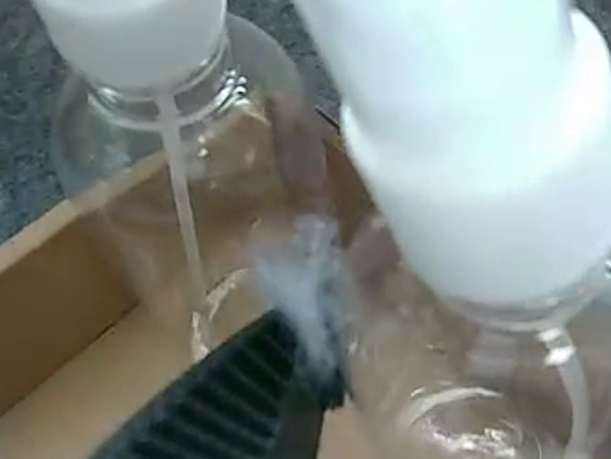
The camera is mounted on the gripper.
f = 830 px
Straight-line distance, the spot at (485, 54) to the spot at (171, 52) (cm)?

5.4 centimetres

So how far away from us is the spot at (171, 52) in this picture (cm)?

10.8 centimetres

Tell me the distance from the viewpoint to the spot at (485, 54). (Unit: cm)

6.5 centimetres

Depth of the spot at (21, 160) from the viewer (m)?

0.239 metres

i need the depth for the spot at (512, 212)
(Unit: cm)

7.4 centimetres

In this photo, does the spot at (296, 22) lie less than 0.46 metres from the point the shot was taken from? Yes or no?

yes

